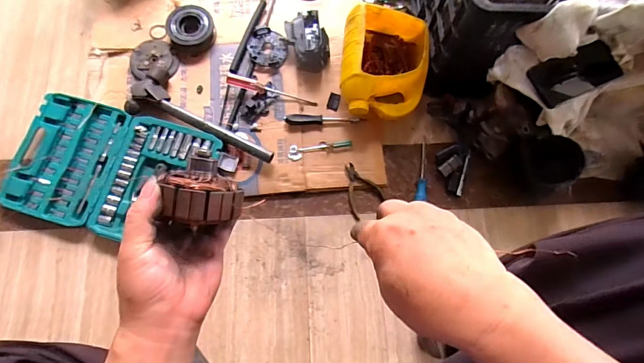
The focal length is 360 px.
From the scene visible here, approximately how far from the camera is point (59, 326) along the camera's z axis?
680mm

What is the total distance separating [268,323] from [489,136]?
1.932 ft

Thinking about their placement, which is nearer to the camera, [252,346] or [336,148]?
[252,346]

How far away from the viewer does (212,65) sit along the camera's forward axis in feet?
2.722

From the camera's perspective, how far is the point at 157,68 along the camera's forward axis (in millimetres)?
775

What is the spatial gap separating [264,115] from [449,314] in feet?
2.109

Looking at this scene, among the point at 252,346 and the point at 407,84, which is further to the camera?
the point at 407,84

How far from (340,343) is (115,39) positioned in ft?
2.722

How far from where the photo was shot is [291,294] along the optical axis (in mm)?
702

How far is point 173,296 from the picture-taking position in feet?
0.923

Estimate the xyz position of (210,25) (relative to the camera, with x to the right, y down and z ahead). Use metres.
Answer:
(-0.254, -0.358, 0.831)

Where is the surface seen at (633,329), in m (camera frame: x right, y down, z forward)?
(0.236, 0.112, 0.275)

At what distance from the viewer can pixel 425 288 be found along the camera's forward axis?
22.0 centimetres

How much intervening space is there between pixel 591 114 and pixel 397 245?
82.1cm

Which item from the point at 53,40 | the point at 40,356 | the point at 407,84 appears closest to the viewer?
the point at 40,356

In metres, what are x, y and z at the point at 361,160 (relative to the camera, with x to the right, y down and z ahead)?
(0.084, -0.046, 0.772)

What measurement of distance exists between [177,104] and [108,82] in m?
0.167

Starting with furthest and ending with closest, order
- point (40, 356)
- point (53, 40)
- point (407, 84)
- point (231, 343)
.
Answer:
point (53, 40) → point (407, 84) → point (231, 343) → point (40, 356)

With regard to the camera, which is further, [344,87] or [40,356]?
[344,87]

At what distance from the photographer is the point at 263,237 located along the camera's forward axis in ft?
2.412

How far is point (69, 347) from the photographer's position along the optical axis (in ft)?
1.229

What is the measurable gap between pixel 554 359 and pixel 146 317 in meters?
0.266

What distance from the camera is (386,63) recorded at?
793mm
